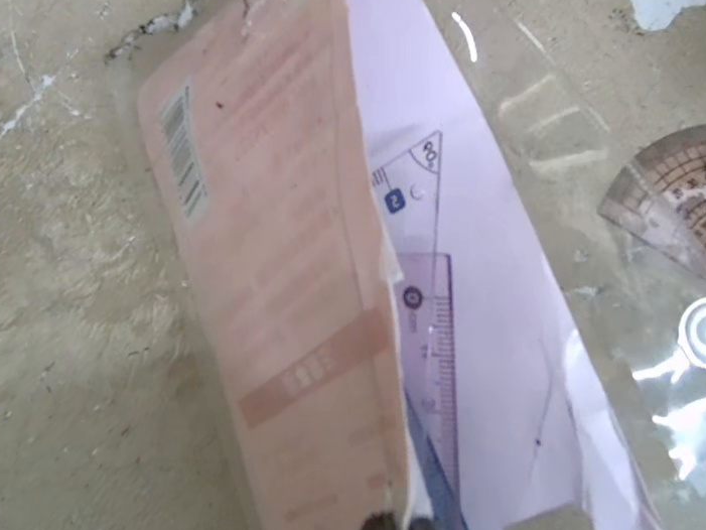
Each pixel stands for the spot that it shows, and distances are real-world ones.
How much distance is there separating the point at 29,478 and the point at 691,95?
0.663 feet

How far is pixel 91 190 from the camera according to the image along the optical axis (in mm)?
189

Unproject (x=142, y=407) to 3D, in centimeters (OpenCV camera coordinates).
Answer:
(-5.0, 3.1, 17.3)

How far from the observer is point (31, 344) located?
6.98 inches

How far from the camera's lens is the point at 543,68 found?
0.655 feet

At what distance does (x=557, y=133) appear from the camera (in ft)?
0.633

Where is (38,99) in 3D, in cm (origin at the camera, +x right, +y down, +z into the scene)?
(-9.0, -4.6, 19.8)

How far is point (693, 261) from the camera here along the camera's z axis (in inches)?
7.08

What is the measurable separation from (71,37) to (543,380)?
0.166 m

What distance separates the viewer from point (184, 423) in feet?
0.561

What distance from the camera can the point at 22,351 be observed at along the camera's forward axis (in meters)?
0.177

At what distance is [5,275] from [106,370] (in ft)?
0.121

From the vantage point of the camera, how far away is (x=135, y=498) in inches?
6.56

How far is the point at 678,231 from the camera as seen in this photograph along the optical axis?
0.599 feet

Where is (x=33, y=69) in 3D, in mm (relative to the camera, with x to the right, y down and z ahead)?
(-93, -55, 202)
